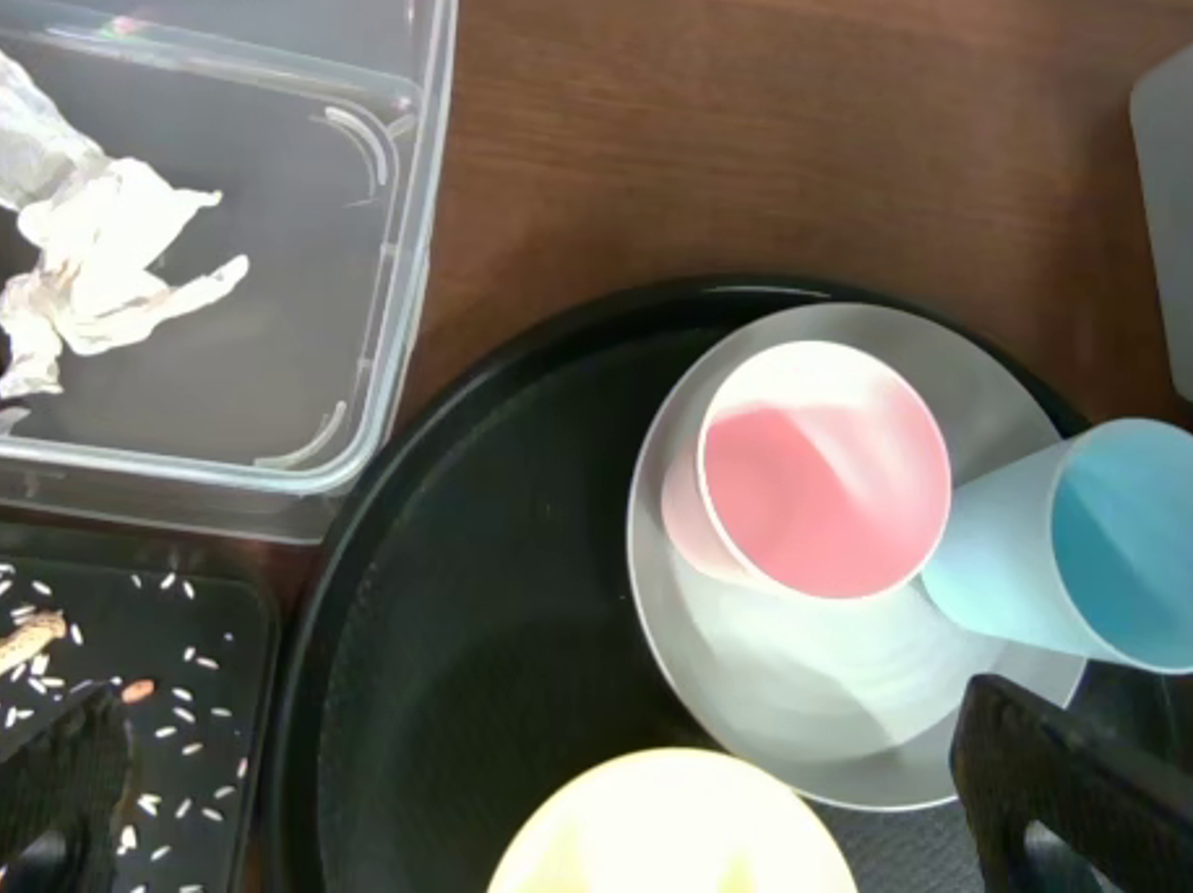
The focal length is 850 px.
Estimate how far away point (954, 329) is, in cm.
34.4
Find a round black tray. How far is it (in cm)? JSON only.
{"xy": [472, 675], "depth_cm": 30.2}
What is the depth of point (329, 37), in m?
0.320
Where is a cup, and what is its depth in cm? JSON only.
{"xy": [1103, 553], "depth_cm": 27.3}
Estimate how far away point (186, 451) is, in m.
0.300
